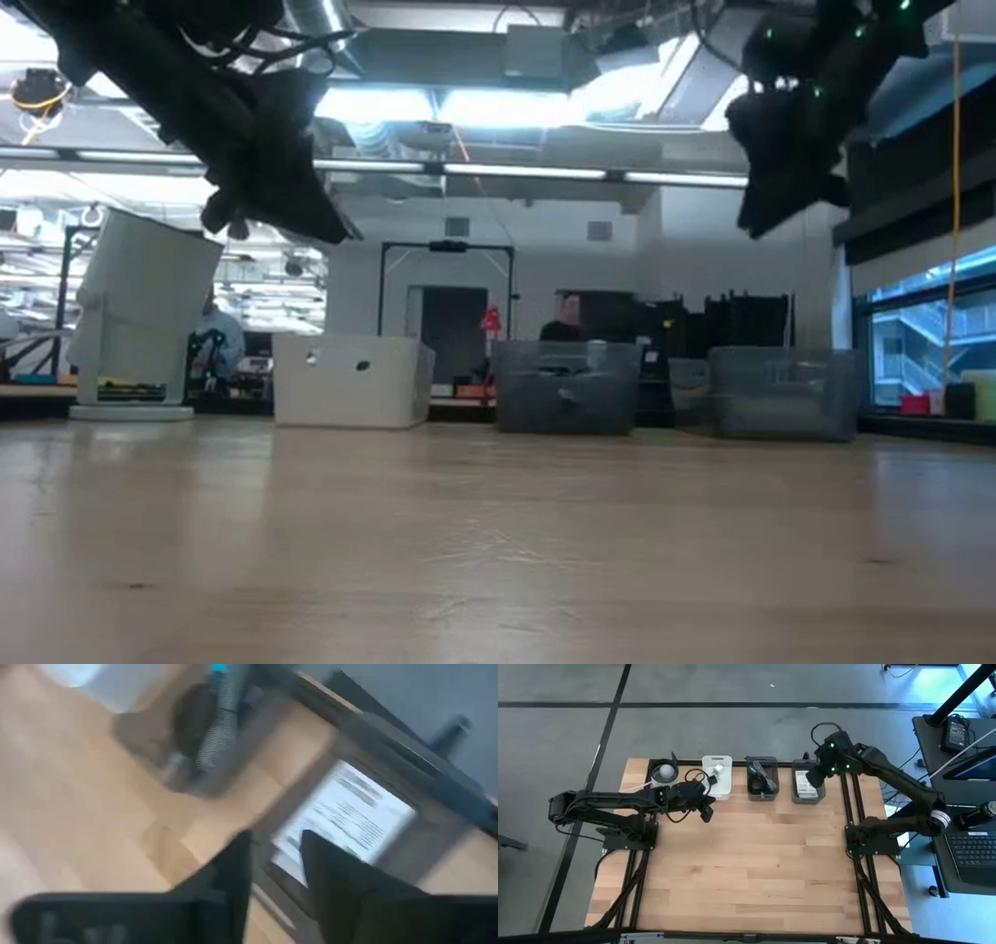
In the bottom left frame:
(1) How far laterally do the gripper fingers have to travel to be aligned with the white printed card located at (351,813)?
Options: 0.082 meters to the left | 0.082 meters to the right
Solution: 0.082 meters to the right
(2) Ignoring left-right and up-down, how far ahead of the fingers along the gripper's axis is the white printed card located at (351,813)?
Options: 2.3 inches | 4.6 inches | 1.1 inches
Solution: 4.6 inches
